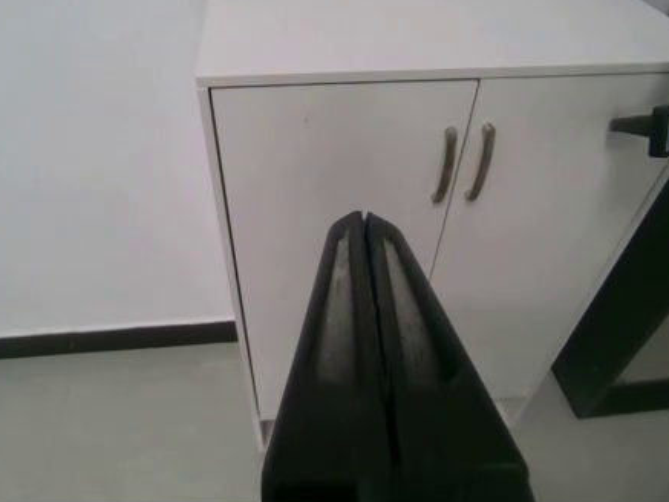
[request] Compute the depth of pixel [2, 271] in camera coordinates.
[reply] around 1038 mm
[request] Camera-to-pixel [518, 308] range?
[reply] around 831 mm
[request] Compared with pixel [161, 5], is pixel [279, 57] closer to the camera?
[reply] yes
